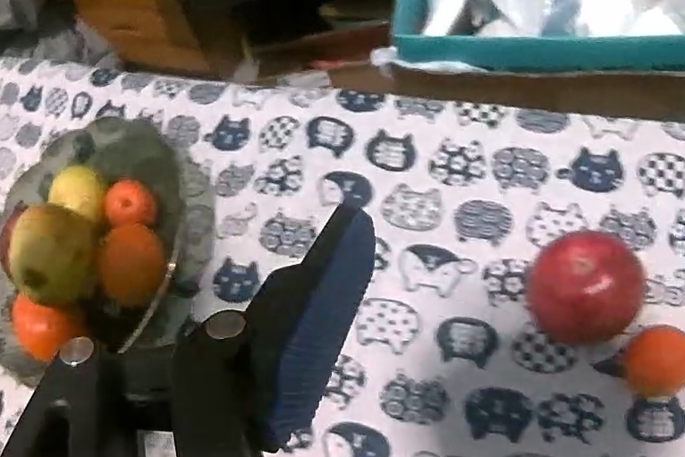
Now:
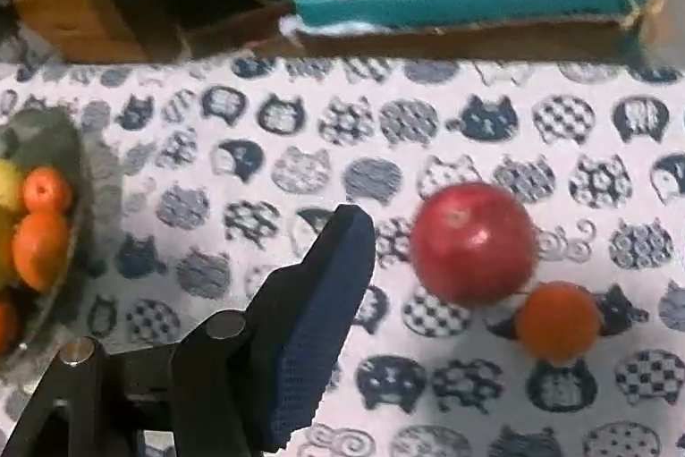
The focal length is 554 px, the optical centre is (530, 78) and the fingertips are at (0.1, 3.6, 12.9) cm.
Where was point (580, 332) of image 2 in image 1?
[680, 372]
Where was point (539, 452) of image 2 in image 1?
out of view
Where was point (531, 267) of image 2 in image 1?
[636, 311]
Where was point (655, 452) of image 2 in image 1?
out of view
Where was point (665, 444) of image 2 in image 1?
out of view
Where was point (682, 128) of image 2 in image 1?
out of view
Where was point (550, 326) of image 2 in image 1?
[652, 365]
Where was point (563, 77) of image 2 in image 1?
[666, 134]
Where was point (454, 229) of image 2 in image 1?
[578, 275]
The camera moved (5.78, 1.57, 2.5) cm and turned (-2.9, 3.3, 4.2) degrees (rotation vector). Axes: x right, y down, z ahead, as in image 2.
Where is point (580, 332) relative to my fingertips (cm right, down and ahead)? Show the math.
Same point in image 1: (680, 372)
Lens distortion: too large to triangulate
Depth ≈ 26.7 cm
Right of the camera ≈ 2.7 cm
Down from the camera ≈ 13.3 cm
Offset = (right, down, depth) - fingertips = (2.7, 13.3, 26.7) - (0.1, 3.6, 12.9) = (2.6, 9.7, 13.8) cm
Is that point where the fingertips would close? no
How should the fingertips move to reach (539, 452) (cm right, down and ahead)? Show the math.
Same point in image 1: out of view, so can't triangulate
Depth ≈ 25.0 cm
Right of the camera ≈ 0.5 cm
Down from the camera ≈ 20.3 cm
Offset = (right, down, depth) - fingertips = (0.5, 20.3, 25.0) - (0.1, 3.6, 12.9) = (0.4, 16.7, 12.1) cm
Is that point where the fingertips would close? no
